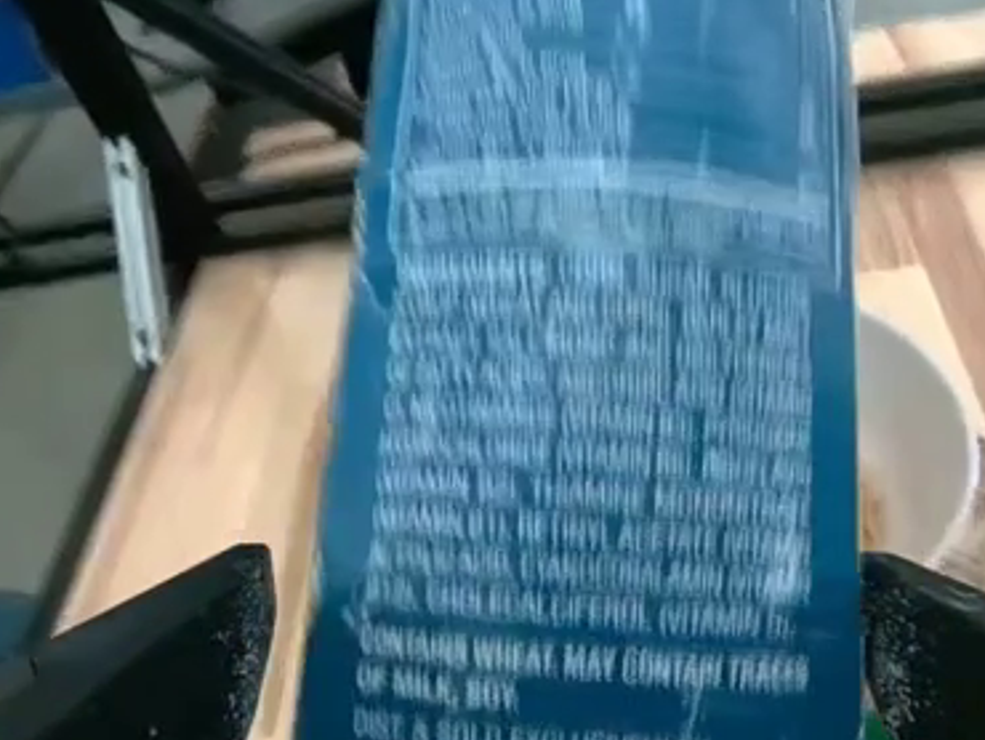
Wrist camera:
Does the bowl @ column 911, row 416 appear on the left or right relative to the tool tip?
right

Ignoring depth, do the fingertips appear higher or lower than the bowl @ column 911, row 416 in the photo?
lower

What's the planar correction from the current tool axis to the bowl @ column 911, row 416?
right by 16.3 centimeters and down by 6.0 centimeters

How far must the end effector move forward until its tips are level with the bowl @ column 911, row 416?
23.8 centimeters

